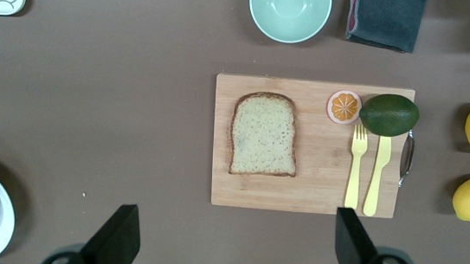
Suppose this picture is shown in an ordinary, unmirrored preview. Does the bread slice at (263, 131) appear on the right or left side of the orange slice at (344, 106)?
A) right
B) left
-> B
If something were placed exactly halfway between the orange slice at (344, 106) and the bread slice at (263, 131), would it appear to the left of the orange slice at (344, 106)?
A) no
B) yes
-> B
